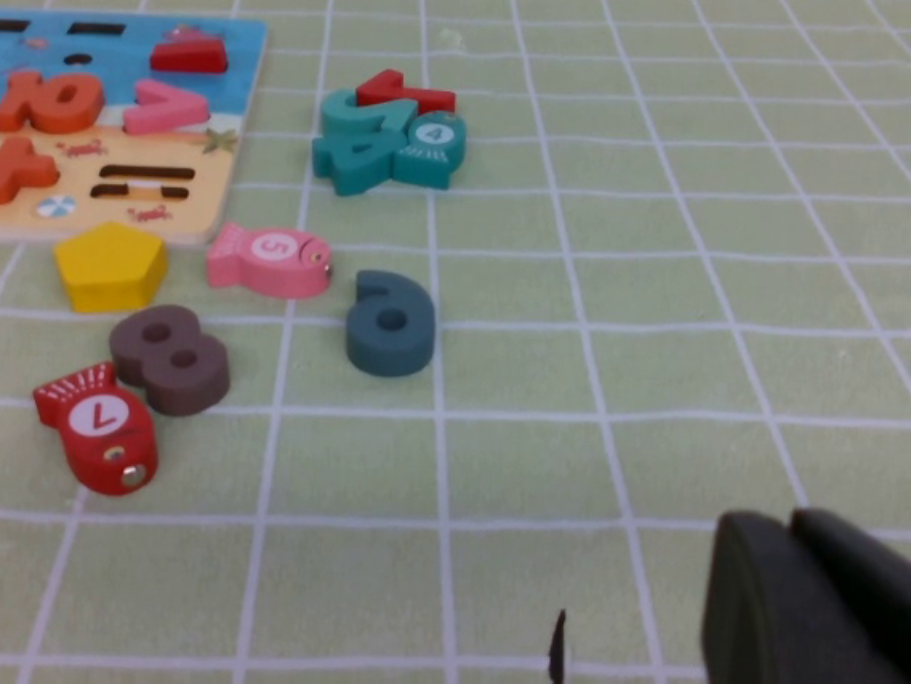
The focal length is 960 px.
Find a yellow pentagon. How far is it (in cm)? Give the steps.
Position in the image: (111, 265)
Edges: (59, 270), (167, 264)
Apparent size = sqrt((167 - 59)**2 + (270 - 264)**2) = 108 px
Real size ~ 4.2 cm
Depth = focal length * real size / apparent size = 960 * 4.2 / 108 = 37.3 cm
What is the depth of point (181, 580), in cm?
29.4
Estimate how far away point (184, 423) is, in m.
0.339
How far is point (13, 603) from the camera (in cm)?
28.6
